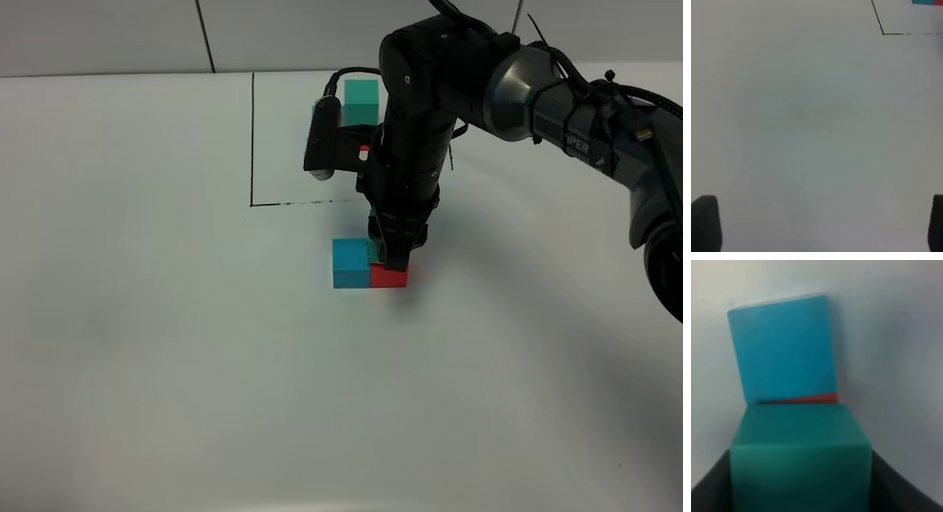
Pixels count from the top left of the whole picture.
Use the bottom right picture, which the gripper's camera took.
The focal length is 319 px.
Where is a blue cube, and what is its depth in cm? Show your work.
Location: (782, 349)
Endpoints: (777, 302), (789, 399)
Apparent size = √((789 - 777)² + (399 - 302)²) = 98 px
True size ≈ 4.4 cm
Depth = focal length · true size / apparent size = 319 · 4.4 / 98 = 14.3 cm
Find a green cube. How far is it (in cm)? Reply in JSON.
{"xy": [800, 459], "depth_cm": 11.4}
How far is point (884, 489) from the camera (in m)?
0.11
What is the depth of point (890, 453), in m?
0.19
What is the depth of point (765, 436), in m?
0.12
